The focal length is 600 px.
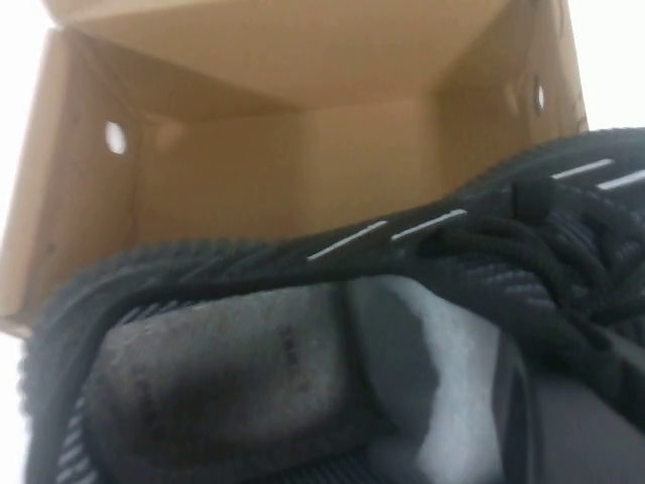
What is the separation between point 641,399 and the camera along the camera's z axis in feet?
0.297

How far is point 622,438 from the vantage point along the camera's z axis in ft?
0.280

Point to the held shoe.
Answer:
[251,373]

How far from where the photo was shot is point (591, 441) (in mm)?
82

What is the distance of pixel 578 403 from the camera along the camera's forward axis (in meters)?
0.090

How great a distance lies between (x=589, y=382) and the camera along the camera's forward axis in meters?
0.096
